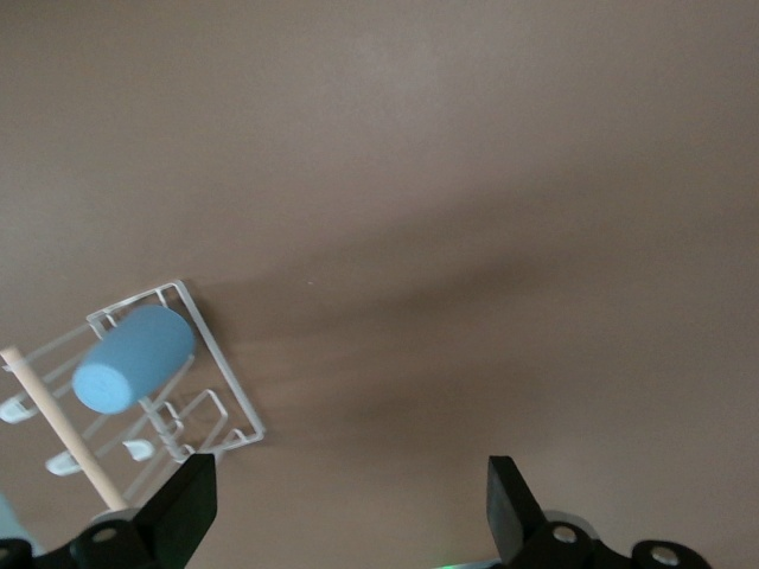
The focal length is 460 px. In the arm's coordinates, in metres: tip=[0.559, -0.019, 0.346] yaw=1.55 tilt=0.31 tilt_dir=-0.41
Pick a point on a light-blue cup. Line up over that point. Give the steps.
Light-blue cup: pixel (134, 359)
Going straight down, the gripper lands at: (412, 226)
Offset right in the image ~ -0.255 m
Offset up in the image ~ -0.098 m
Image right, in the arm's axes = (cos(yaw), sin(yaw)) = (cos(1.55), sin(1.55)) = (0.021, 1.000)
Image up, in the arm's axes = (-sin(yaw), cos(yaw)) = (-1.000, 0.021)
Move = offset right * image right + offset up * image up = -0.255 * (0.021, 1.000) + (-0.098) * (-1.000, 0.021) = (0.093, -0.257) m
Goal = tip + move = (0.559, -0.019) + (0.093, -0.257) = (0.652, -0.276) m
Distance to move = sqrt(0.093**2 + (-0.257)**2) = 0.273 m
Lined up before moving (within 0.02 m)? 0.273 >= 0.02, so no
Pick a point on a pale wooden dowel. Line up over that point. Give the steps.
Pale wooden dowel: pixel (67, 432)
Going straight down, the gripper lands at: (412, 226)
Offset right in the image ~ -0.303 m
Offset up in the image ~ -0.150 m
Image right, in the arm's axes = (cos(yaw), sin(yaw)) = (cos(1.55), sin(1.55)) = (0.021, 1.000)
Image up, in the arm's axes = (-sin(yaw), cos(yaw)) = (-1.000, 0.021)
Move = offset right * image right + offset up * image up = -0.303 * (0.021, 1.000) + (-0.150) * (-1.000, 0.021) = (0.144, -0.306) m
Goal = tip + move = (0.559, -0.019) + (0.144, -0.306) = (0.703, -0.325) m
Distance to move = sqrt(0.144**2 + (-0.306)**2) = 0.338 m
Lined up before moving (within 0.02 m)? 0.338 >= 0.02, so no
